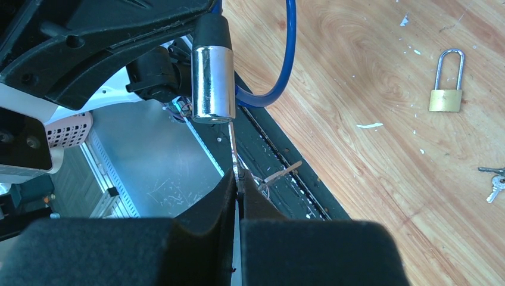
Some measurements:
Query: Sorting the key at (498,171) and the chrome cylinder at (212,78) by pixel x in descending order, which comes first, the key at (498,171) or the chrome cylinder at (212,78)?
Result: the key
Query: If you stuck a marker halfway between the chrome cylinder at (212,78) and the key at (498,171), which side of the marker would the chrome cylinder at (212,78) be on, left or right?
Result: left
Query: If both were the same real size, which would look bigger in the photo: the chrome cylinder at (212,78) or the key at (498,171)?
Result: the chrome cylinder
